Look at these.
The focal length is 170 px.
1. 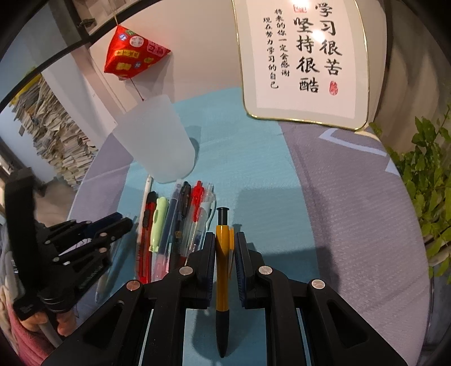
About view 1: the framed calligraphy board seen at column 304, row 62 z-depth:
16.9 cm
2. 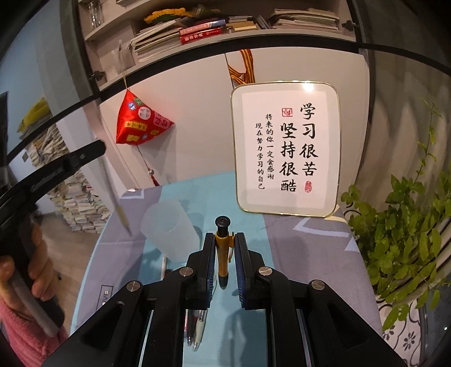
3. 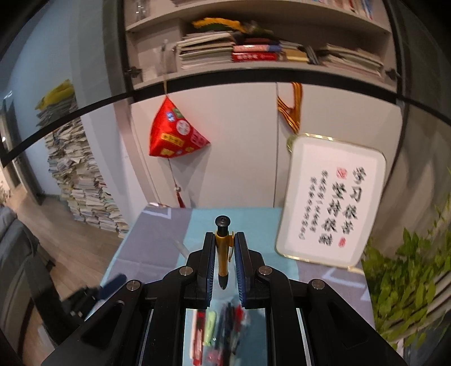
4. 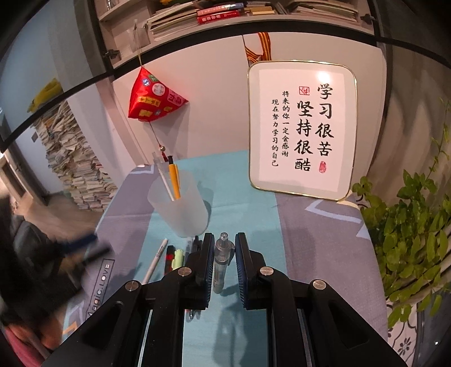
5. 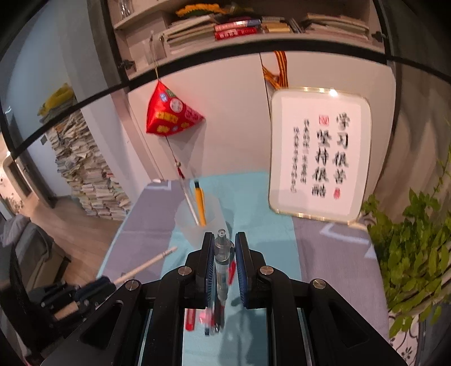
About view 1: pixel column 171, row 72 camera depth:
46.5 cm
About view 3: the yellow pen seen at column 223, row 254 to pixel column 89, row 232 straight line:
155.1 cm
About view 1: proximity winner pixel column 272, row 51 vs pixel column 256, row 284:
pixel column 256, row 284
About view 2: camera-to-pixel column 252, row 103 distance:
27.2 cm
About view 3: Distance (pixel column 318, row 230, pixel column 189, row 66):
62.0 cm
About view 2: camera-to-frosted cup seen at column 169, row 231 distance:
22.9 cm
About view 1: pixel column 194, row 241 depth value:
16.3 cm
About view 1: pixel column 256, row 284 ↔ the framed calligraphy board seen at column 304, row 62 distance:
26.0 cm
